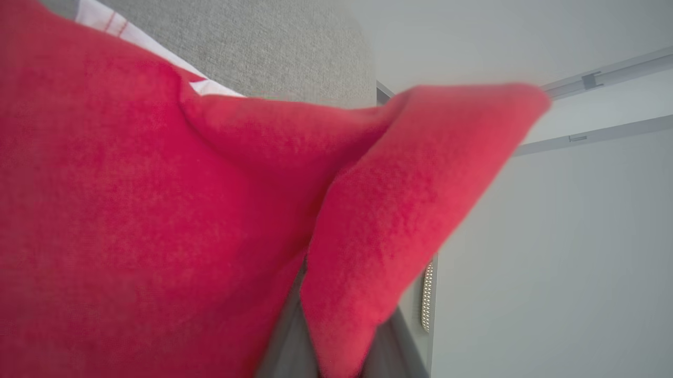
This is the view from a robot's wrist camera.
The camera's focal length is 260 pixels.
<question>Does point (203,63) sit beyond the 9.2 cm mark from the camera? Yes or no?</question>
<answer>yes</answer>
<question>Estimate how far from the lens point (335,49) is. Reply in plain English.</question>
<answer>22.7 cm.</answer>
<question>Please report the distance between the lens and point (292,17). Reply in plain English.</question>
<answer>Roughly 20.0 cm from the viewpoint.</answer>
